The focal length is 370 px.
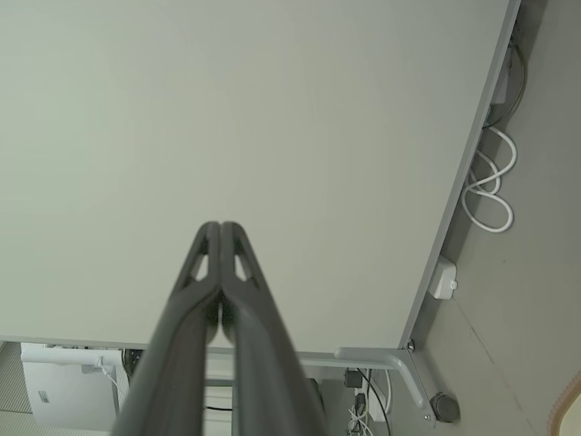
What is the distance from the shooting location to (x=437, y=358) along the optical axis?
101.3 centimetres

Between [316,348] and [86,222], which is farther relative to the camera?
[316,348]

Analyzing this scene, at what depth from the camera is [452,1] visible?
639mm

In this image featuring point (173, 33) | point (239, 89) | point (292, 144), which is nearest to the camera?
point (173, 33)

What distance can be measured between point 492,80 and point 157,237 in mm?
722

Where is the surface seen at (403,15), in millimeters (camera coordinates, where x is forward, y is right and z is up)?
(640, 186, 336)

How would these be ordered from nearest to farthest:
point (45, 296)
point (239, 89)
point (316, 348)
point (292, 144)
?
1. point (239, 89)
2. point (292, 144)
3. point (45, 296)
4. point (316, 348)

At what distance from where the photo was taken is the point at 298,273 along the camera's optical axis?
88.9 cm

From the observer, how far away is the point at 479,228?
0.86 m

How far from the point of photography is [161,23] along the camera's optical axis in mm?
586

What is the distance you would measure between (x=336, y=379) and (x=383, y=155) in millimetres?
1573

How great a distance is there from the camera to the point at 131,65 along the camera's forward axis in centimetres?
60.8

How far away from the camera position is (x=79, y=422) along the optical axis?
126.4cm

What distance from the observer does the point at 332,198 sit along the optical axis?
79.7 centimetres

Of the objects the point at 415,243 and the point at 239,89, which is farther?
the point at 415,243

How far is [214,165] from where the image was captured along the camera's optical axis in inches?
28.55

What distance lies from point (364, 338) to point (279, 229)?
421 mm

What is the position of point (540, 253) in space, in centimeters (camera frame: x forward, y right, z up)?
(69.8, 42.2, -6.1)

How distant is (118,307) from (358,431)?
3.760ft

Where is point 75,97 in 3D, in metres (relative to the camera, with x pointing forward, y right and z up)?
(0.618, -0.395, 0.224)

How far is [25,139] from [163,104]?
0.29 m

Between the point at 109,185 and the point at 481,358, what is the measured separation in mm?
863

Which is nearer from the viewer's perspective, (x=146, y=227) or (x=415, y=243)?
(x=146, y=227)
